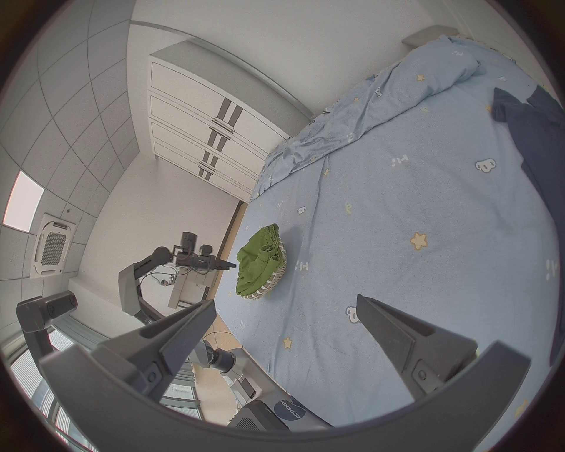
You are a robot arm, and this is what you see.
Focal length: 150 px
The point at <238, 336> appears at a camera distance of 0.59 metres.
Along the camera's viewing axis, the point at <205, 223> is 3.20 metres out.
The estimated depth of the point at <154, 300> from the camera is 2.29 metres.
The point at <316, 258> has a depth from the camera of 0.45 metres.
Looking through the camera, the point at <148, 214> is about 2.56 metres away.
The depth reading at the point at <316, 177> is 0.66 metres.
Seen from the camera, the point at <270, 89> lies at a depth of 1.22 metres.
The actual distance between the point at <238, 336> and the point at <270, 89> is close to 2.00 metres.
